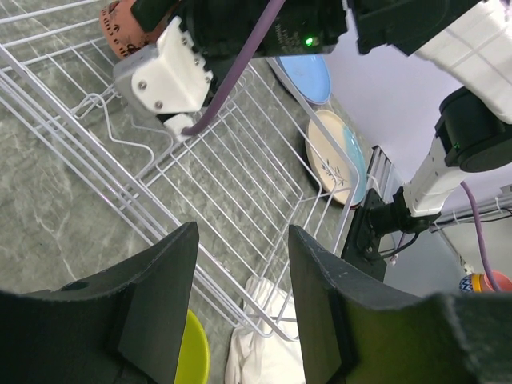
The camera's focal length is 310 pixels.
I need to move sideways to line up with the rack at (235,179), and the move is 3 cm left.
